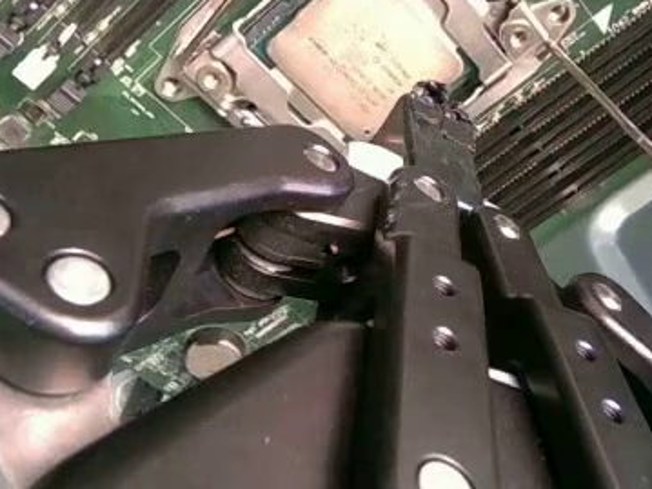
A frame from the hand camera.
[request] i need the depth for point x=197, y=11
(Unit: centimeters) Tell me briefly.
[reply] 18.7 centimeters, roughly.
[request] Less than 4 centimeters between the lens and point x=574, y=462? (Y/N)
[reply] N
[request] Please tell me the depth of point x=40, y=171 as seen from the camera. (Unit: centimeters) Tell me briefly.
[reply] 8.1 centimeters.
